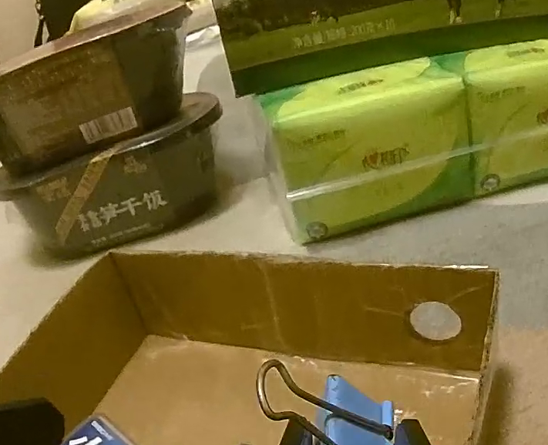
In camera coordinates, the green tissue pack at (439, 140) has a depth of 37 cm.
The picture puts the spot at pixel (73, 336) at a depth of 30 cm.
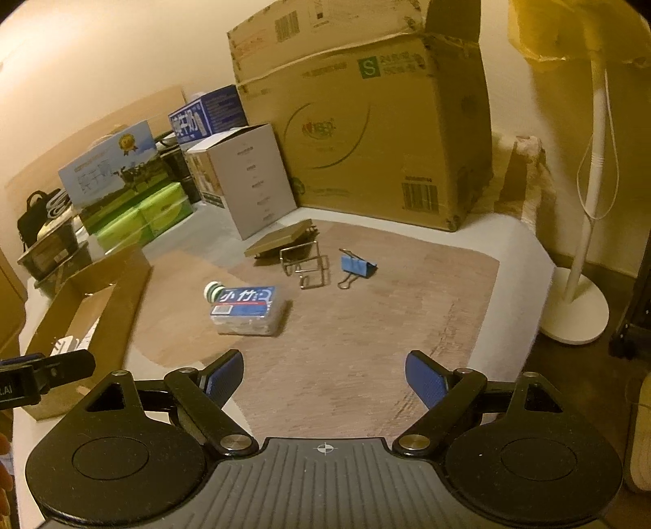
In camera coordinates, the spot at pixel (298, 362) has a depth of 30 cm.
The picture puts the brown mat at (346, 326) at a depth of 32 cm.
